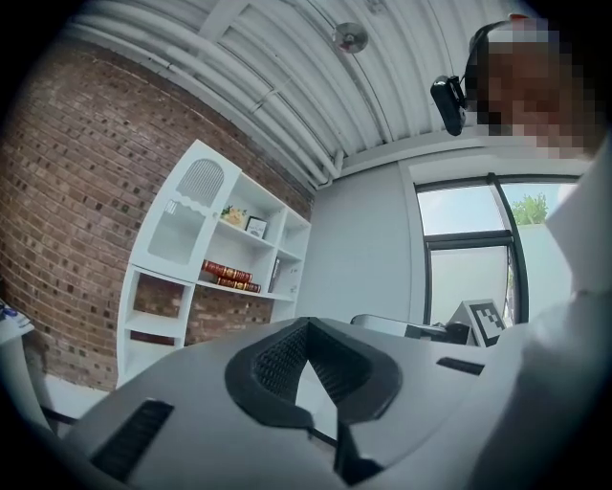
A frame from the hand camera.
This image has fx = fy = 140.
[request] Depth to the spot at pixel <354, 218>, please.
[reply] From where the picture was taken, the spot at pixel <354, 218> is about 133.6 cm away.
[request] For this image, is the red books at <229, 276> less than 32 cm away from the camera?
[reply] No.
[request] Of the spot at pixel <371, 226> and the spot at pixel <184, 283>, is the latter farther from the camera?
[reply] No.
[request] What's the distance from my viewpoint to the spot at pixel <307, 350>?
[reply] The distance between the lens and the spot at pixel <307, 350> is 9.7 cm.
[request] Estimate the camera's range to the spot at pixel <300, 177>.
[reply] Looking through the camera, the spot at pixel <300, 177> is about 160.7 cm away.
